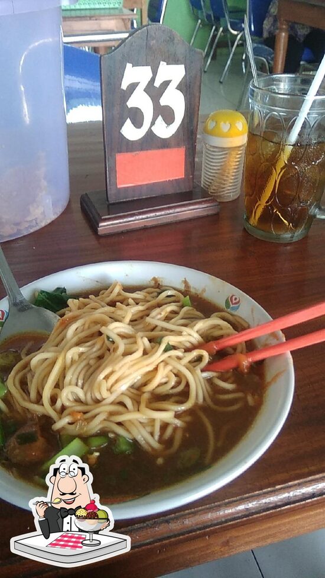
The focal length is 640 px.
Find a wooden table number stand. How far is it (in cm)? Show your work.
Position in the image: (148, 134)
Endpoints: (141, 226), (157, 24)
Apparent size = √((157 − 141)² + (226 − 24)²) = 203 px
Physical size ≈ 19.1 cm
Distance = focal length × physical size ÷ apparent size = 640 × 19.1 ÷ 203 = 60.2 cm
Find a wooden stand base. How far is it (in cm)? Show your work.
Position in the image: (145, 210)
Endpoints: (86, 215), (218, 204)
Apparent size = √((218 − 86)² + (215 − 204)²) = 132 px
Physical size ≈ 13.0 cm
Distance = focal length × physical size ÷ apparent size = 640 × 13.0 ÷ 132 = 63.0 cm
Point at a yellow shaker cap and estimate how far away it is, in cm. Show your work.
Position in the image: (225, 129)
Endpoints: (203, 130), (247, 128)
Apparent size = √((247 − 203)² + (130 − 128)²) = 44 px
Physical size ≈ 4.3 cm
Distance = focal length × physical size ÷ apparent size = 640 × 4.3 ÷ 44 = 62.5 cm
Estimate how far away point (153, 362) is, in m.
0.463
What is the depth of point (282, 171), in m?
0.562
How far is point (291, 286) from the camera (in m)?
0.547
